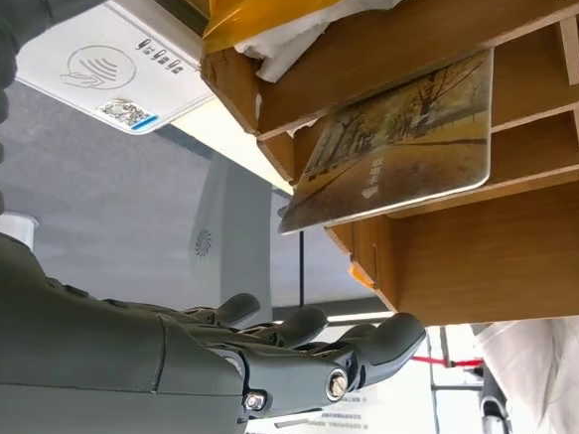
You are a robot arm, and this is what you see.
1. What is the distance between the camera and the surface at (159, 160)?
199.3 centimetres
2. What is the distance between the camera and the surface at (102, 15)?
17.3 centimetres
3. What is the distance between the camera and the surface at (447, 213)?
23.2 centimetres
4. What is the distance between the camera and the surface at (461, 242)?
22.4 centimetres
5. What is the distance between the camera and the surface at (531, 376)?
67.1 centimetres
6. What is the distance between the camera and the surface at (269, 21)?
13.6 centimetres
